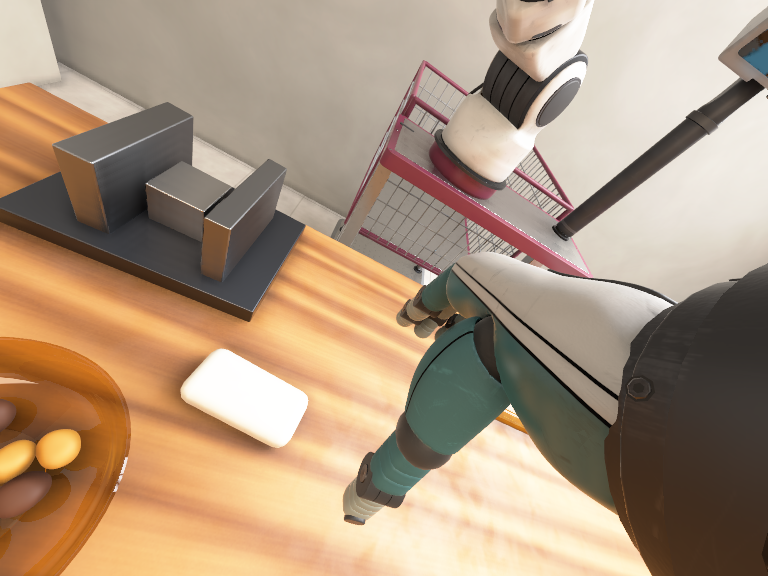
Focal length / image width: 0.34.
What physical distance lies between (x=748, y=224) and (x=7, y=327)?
2.488 m

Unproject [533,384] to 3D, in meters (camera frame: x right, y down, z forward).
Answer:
(0.032, 0.021, 0.062)

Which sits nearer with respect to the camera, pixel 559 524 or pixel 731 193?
pixel 559 524

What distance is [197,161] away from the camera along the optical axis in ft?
4.698

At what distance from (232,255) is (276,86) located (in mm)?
1379

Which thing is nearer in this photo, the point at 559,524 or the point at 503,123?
the point at 559,524

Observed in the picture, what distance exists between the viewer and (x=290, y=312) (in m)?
0.371

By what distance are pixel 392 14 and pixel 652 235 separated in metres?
1.682

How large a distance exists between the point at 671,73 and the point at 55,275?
5.970ft

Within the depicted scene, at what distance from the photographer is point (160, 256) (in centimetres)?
30.6

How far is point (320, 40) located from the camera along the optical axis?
3.841 feet

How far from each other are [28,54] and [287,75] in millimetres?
1017

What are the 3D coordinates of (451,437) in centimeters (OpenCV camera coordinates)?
(2.2, 4.8, 9.1)

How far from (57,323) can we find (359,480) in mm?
312

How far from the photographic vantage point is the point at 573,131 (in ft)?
4.154

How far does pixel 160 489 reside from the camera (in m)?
0.225

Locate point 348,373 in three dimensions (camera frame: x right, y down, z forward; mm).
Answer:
(-45, 108, 361)

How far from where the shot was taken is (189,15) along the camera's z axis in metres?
1.175

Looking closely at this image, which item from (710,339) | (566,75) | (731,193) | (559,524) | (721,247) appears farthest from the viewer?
(721,247)

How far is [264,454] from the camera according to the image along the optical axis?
0.887 ft

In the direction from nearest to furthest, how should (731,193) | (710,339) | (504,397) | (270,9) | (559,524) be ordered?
(710,339) → (504,397) → (559,524) → (270,9) → (731,193)

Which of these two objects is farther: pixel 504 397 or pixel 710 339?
pixel 504 397

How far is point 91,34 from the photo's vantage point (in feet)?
4.172
